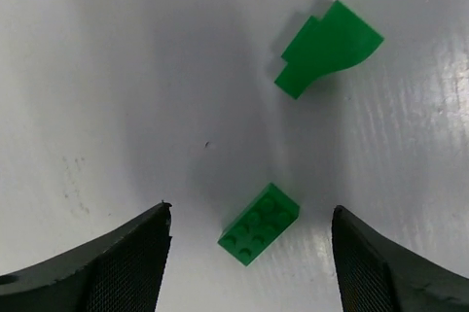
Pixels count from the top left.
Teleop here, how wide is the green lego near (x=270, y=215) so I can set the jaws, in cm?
1.7 centimeters.

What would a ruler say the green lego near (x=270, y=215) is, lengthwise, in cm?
3.3 centimeters.

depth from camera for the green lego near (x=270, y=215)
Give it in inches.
5.9 inches.

